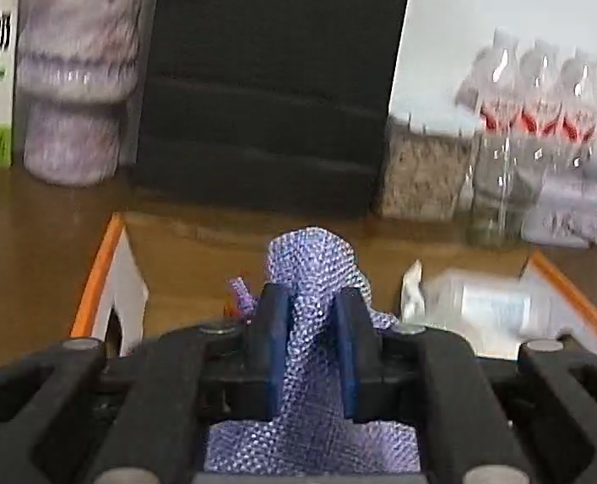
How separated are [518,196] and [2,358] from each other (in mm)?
568

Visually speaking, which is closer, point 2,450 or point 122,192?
point 2,450

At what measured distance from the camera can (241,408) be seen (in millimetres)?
99

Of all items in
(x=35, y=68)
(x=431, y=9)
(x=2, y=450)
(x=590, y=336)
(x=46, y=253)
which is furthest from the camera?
(x=431, y=9)

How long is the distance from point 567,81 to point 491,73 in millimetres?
119

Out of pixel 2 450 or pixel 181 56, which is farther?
pixel 181 56

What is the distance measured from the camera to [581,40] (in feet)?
2.46

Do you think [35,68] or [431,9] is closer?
[35,68]

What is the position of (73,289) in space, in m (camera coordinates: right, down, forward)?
(-0.176, 0.041, 0.474)

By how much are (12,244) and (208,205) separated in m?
0.22

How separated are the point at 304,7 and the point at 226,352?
0.56m

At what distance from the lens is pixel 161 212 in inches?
25.03

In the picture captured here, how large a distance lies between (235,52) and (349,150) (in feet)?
0.52

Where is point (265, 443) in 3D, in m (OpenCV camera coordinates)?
(-0.007, 0.044, 0.131)

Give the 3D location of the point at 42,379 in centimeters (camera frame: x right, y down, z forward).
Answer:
(-3.8, 2.2, 8.9)

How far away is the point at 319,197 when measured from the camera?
680 mm

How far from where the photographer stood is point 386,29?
61.0 cm

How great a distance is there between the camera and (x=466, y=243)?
689 millimetres

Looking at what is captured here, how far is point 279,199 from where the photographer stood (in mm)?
677

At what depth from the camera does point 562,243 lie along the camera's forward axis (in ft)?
2.35

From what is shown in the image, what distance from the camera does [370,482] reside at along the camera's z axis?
0.07 metres

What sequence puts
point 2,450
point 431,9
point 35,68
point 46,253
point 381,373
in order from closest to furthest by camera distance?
1. point 2,450
2. point 381,373
3. point 46,253
4. point 35,68
5. point 431,9

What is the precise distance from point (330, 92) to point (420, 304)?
27.1cm
